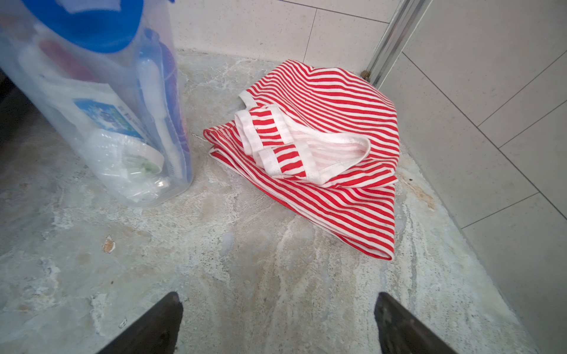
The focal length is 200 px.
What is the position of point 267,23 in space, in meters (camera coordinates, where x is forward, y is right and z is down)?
(0.342, -0.012, -0.267)

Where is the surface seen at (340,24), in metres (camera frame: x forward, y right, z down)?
(0.361, 0.120, -0.282)

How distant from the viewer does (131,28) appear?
0.090m

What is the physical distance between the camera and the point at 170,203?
7.03 inches

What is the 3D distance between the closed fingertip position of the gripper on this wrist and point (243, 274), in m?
0.068

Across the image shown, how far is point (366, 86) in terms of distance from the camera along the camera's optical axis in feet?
0.960

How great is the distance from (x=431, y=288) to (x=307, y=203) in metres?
0.133

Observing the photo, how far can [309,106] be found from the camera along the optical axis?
0.945ft

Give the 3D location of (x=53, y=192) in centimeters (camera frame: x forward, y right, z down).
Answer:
(16.5, -18.3, 0.2)

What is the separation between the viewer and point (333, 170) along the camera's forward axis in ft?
0.666

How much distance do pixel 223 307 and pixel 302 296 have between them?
60mm

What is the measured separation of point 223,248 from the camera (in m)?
0.165

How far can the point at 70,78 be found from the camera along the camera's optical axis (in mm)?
87

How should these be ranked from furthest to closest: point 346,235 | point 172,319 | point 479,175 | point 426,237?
point 479,175 > point 426,237 > point 346,235 > point 172,319

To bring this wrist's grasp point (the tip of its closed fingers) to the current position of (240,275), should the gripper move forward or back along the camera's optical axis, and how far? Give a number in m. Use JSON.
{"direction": "forward", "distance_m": 0.062}

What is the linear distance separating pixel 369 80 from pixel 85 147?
0.482 metres

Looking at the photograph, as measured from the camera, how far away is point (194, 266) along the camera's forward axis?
15.4 cm

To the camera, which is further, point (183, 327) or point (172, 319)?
point (183, 327)

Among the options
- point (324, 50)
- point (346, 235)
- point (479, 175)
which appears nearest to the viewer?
point (346, 235)

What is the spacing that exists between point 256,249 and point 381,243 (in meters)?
0.112

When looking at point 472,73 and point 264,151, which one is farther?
point 472,73

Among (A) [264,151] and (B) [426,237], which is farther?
(B) [426,237]

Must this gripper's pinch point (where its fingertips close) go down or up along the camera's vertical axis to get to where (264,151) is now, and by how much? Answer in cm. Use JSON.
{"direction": "up", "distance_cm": 8.1}

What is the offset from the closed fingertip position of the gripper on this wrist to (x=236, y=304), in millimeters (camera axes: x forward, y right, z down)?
(51, -26, 29)

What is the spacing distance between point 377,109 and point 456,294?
216 mm

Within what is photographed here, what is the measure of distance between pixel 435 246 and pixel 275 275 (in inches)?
6.87

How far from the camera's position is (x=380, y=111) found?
27.3 cm
